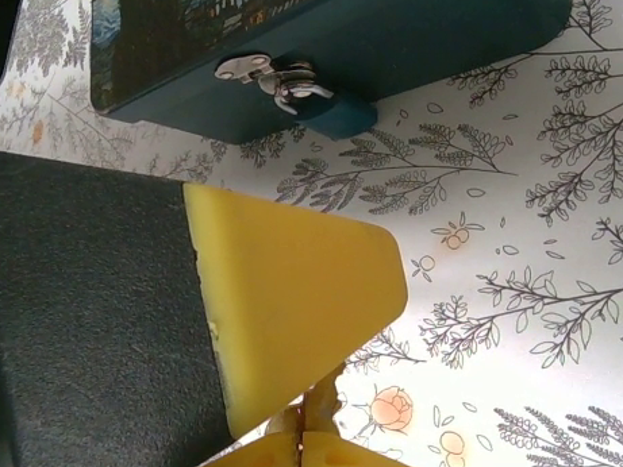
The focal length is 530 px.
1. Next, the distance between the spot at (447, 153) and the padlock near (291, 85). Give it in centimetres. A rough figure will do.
6
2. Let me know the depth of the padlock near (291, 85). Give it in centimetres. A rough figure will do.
19
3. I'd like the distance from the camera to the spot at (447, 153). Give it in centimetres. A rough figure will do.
20
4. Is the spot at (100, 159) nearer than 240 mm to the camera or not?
no
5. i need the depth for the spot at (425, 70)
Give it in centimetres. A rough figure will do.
19
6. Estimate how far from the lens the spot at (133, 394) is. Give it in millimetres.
68
